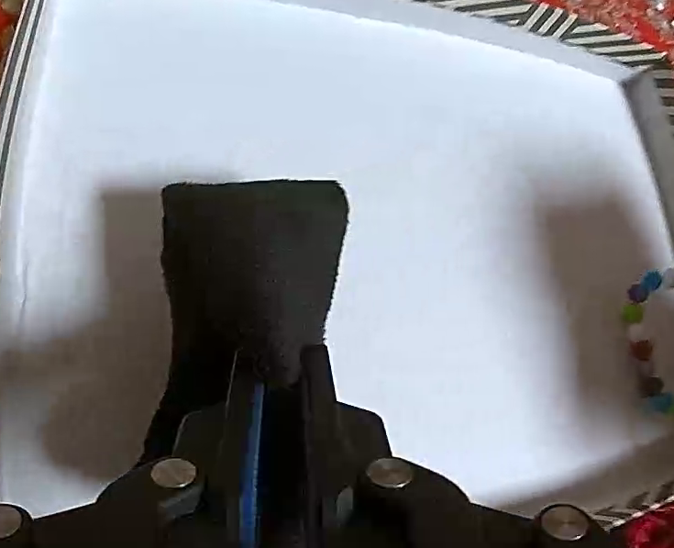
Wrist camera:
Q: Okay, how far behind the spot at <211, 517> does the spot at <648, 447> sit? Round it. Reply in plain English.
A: by 15 centimetres
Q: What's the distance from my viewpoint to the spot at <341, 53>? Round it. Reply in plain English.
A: That's 23 centimetres.
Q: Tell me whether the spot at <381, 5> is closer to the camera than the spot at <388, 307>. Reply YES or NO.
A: NO.
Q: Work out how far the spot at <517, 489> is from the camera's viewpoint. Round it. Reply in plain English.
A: Close to 20 centimetres.
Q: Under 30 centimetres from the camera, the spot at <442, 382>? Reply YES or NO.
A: YES.
